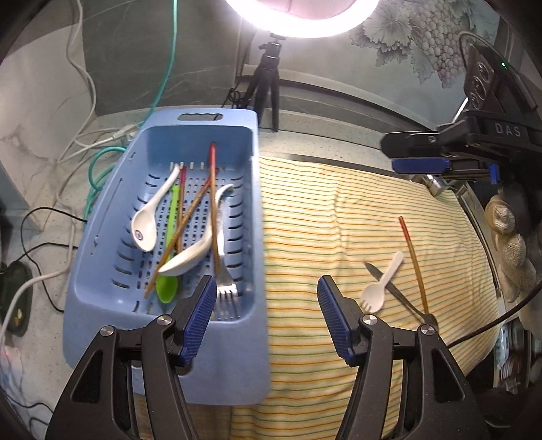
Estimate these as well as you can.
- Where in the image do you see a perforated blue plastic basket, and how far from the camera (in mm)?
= (237, 366), 119 millimetres
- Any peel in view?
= No
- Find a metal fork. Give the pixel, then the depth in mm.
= (225, 281), 219 millimetres
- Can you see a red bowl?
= No
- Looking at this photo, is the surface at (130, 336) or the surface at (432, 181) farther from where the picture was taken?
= surface at (432, 181)
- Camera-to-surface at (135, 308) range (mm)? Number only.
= 185
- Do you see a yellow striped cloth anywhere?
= Yes
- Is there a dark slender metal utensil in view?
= Yes
